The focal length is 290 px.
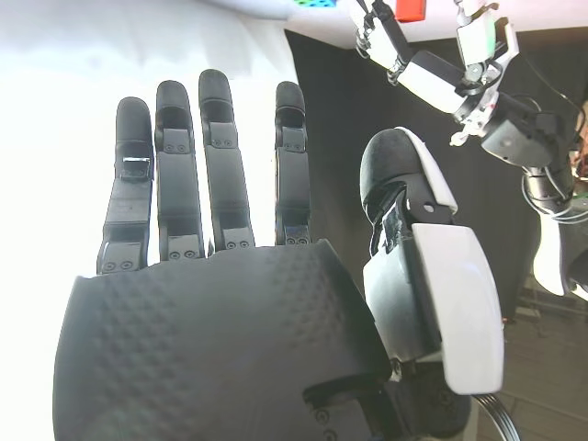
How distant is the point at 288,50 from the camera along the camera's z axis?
56.6 centimetres

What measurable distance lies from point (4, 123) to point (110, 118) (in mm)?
104

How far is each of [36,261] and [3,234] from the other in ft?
0.140

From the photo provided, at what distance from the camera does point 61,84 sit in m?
0.310

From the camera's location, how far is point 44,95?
301 mm

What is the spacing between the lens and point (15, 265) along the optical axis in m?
0.307

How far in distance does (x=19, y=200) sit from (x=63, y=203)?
0.041 meters

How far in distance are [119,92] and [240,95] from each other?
19.6cm

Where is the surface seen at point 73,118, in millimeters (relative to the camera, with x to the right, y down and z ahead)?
(-255, -136, 324)

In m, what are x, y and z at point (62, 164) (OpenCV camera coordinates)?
(-0.268, -0.083, 0.324)

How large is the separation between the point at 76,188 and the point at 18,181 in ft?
0.180

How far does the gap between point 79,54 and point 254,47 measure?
28.7 centimetres

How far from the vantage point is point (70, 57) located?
31.2 centimetres

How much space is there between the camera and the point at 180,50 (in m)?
0.402

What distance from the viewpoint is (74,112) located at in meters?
0.324

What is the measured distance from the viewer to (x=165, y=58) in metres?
0.388

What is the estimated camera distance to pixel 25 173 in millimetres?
302

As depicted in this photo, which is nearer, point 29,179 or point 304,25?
point 29,179

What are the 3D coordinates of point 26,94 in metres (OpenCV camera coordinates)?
(-0.285, -0.151, 0.290)
